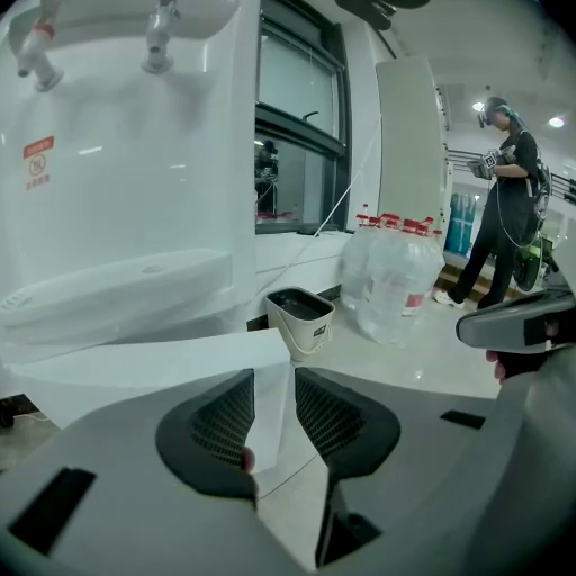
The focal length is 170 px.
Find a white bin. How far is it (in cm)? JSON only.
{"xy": [308, 334], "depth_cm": 51.1}
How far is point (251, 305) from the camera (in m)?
0.630
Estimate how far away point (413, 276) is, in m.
0.503
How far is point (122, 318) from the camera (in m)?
0.102
